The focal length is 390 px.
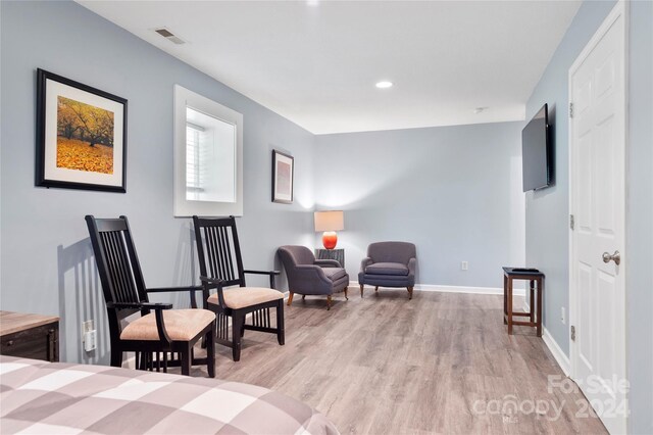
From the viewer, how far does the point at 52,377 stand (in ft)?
3.37

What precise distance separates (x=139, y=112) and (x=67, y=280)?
1.30m

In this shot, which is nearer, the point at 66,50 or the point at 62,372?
the point at 62,372

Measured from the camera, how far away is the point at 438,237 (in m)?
5.99

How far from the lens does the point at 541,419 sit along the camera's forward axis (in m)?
2.13

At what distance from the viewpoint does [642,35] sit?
165 cm

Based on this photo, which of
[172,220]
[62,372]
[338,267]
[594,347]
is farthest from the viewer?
[338,267]

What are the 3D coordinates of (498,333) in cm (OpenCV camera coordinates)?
(163, 110, 374)

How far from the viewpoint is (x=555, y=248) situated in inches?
123

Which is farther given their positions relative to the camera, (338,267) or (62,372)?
(338,267)

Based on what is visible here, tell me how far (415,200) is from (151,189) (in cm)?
408

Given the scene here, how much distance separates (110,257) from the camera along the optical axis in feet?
8.16

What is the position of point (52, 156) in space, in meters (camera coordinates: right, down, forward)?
(-1.60, -0.35, 2.31)

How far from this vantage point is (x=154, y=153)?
3.11 metres

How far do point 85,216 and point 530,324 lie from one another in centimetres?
375

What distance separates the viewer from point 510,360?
9.84 feet

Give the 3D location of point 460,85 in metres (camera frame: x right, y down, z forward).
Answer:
(1.39, -1.36, 4.08)

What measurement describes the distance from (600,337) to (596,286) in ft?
0.89

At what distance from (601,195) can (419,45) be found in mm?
1755

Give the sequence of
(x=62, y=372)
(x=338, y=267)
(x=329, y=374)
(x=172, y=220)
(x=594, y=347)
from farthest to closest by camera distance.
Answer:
(x=338, y=267) > (x=172, y=220) > (x=329, y=374) > (x=594, y=347) > (x=62, y=372)

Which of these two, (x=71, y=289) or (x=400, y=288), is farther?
(x=400, y=288)

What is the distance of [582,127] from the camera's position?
243 cm

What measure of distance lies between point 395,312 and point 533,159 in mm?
2205
